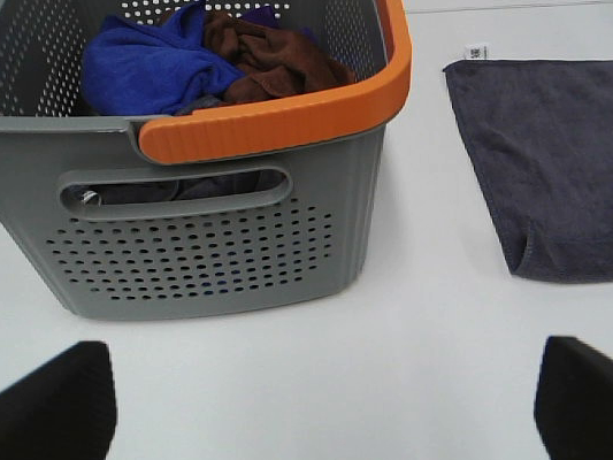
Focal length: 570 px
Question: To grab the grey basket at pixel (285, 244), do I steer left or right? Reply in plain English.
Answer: For the grey basket, it's left.

